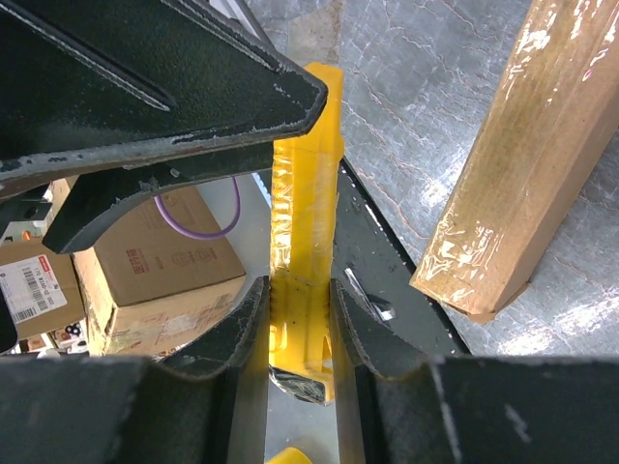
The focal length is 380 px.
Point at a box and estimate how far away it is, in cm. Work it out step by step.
Position in the image: (40, 285)
Edges: (25, 240), (53, 329)
Size in pixels = √((53 − 25)² + (329 − 240)²) = 93 px
Actual size ≈ 12.2 cm
Distance from the camera = focal length × actual size ÷ size in pixels = 380 × 12.2 ÷ 93 = 49.8 cm
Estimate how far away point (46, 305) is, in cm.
49.0
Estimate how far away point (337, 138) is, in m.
0.129
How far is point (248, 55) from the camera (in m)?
0.087
